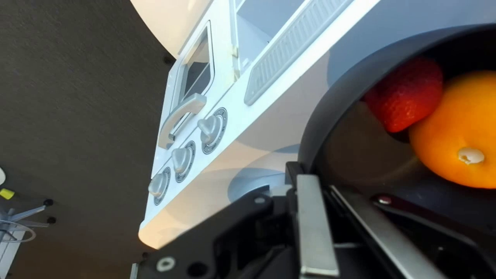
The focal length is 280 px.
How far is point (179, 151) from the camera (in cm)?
38.1
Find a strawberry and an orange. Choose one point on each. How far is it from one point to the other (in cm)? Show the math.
Strawberry: pixel (402, 99), depth ≈ 17.5 cm
Orange: pixel (453, 136), depth ≈ 18.5 cm
Offset across the image ≈ 4.5 cm
Depth offset = 18.5 − 17.5 = 1.0 cm
Distance = √(offset across the image² + depth offset²) = √(4.5² + 1.0²) = 4.6 cm
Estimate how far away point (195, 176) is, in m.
0.324
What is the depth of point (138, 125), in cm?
190.8
